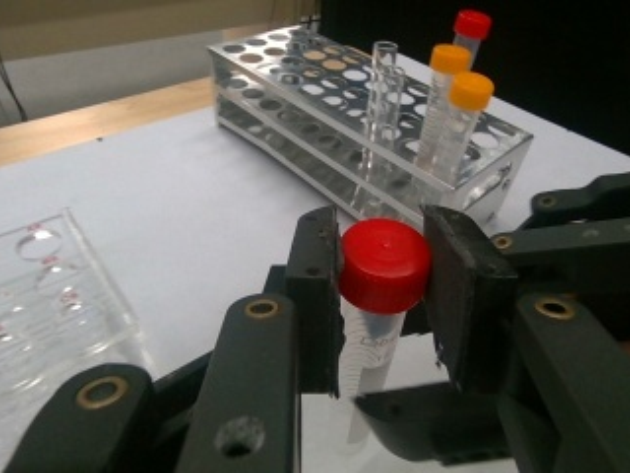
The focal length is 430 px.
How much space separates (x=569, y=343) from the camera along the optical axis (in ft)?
0.198

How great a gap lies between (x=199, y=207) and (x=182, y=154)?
0.072 m

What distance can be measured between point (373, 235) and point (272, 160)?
285 millimetres

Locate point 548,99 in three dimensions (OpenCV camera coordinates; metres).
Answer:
(0.534, -0.314, 0.948)

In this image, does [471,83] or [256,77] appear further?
[256,77]

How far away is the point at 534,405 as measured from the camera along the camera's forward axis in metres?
0.070

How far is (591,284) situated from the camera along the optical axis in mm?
121

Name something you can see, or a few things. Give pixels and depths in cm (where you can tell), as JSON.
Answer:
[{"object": "red cap", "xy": [384, 267], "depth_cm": 8.7}, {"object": "uncapped clear tube", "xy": [382, 89]}]

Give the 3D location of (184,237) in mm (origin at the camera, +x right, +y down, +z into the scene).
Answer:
(-88, 1, 295)

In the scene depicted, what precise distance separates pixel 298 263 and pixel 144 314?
0.196 m

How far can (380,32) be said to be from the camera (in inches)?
50.90

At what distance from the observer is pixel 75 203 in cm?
31.2

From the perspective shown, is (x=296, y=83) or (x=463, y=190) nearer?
(x=463, y=190)

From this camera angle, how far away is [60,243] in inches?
7.40

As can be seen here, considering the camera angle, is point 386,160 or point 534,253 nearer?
point 534,253

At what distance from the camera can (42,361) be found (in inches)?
5.96

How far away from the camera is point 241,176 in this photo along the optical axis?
350 mm

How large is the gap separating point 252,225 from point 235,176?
61mm
